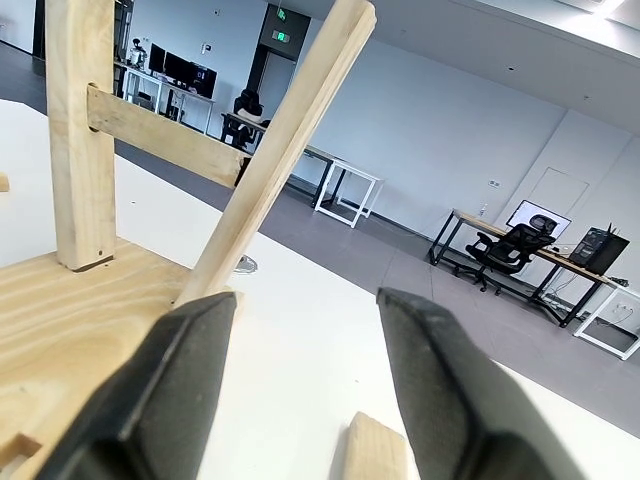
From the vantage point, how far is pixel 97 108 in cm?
19.6

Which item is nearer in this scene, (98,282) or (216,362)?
(216,362)

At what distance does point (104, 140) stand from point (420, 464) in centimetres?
26.3

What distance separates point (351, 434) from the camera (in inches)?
8.27

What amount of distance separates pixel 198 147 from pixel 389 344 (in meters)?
0.173

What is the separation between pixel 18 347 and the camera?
0.556 ft

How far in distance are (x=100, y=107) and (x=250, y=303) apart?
8.04 inches

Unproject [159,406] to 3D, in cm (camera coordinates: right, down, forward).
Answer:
(-2.9, 2.6, 5.6)

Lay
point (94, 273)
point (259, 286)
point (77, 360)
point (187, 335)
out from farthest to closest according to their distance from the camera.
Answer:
point (259, 286), point (94, 273), point (77, 360), point (187, 335)

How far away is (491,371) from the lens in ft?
0.199

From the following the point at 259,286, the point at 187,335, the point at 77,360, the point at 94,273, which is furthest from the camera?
the point at 259,286

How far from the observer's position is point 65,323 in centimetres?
19.5

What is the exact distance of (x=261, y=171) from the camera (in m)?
0.179

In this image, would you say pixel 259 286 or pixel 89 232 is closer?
pixel 89 232

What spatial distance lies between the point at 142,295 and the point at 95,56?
0.165 metres

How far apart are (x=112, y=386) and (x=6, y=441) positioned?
0.135 meters

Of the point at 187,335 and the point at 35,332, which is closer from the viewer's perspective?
the point at 187,335

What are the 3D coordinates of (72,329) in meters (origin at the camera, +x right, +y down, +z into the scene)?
(-0.155, 0.042, 0.193)

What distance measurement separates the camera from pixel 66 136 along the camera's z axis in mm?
194

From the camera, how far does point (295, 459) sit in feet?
0.643

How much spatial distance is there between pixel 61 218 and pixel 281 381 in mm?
203

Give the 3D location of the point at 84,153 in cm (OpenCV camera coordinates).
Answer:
(-15.8, -7.5, 20.6)

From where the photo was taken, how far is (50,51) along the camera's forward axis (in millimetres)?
176
